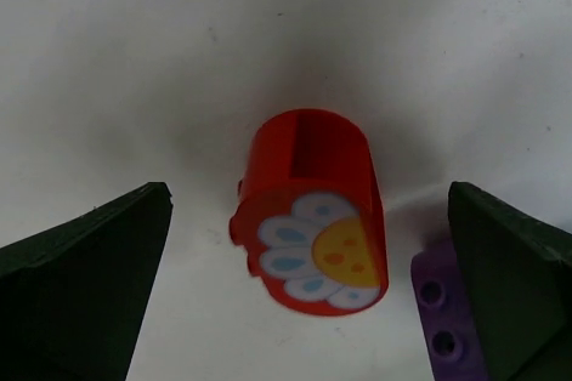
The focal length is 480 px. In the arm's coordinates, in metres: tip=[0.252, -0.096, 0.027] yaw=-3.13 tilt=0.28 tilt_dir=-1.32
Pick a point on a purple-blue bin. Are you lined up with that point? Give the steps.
Purple-blue bin: at (454, 346)
Where the gripper would land: (305, 191)
Gap right in the picture ~ 0.049 m
Gap up in the picture ~ -0.041 m
Picture right, in the arm's axes = (cos(yaw), sin(yaw)) = (cos(-3.13), sin(-3.13)) = (-1.000, -0.012)
Picture up, in the arm's axes = (-sin(yaw), cos(yaw)) = (0.012, -1.000)
Move = gap right * picture right + gap up * picture up = 0.049 * (-1.000, -0.012) + (-0.041) * (0.012, -1.000) = (-0.049, 0.040) m
New position = tip + move = (0.252, -0.096) + (-0.049, 0.040) = (0.203, -0.056) m
Length of the move = sqrt((-0.049)**2 + 0.040**2) = 0.063 m
Lined up (within 0.02 m)? 0.063 >= 0.02, so no
